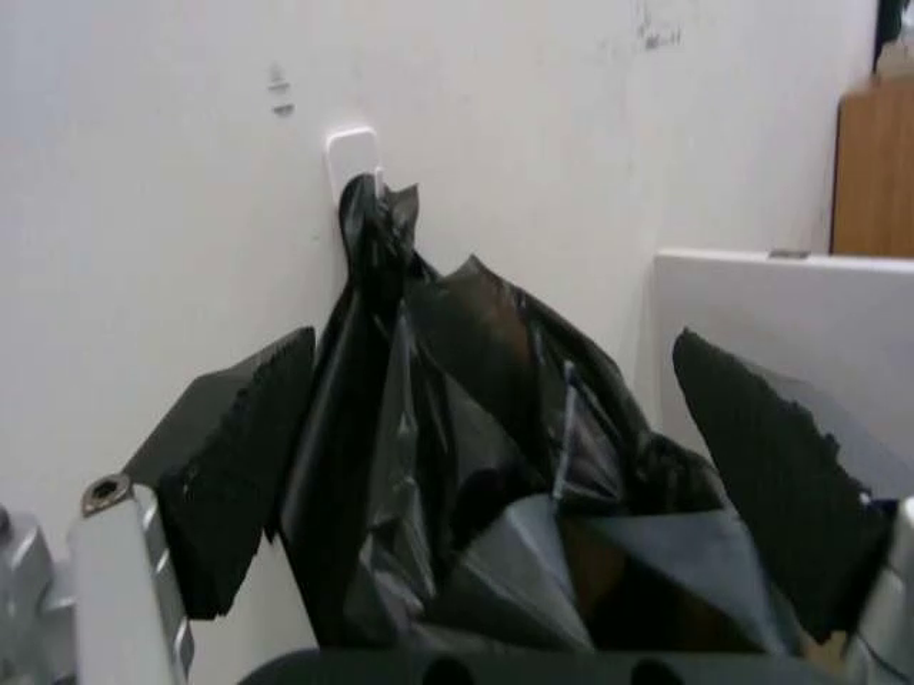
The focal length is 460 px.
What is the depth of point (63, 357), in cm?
29.0
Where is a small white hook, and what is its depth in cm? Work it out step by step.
Pixel: (352, 147)
Opposite edges: (328, 169), (381, 157)
Apparent size = sqrt((381 - 328)^2 + (169 - 157)^2) = 54 px
True size: about 5.0 cm
Depth = focal length * true size / apparent size = 460 * 5.0 / 54 = 42.6 cm
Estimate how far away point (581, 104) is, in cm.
59.8
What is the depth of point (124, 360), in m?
0.311
